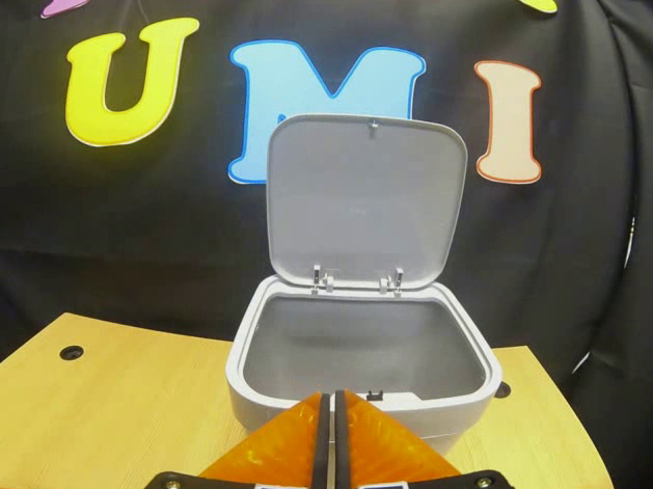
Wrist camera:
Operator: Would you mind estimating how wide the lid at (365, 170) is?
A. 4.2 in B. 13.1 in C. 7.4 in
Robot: C
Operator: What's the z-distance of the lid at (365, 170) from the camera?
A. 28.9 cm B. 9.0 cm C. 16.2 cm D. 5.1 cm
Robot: A
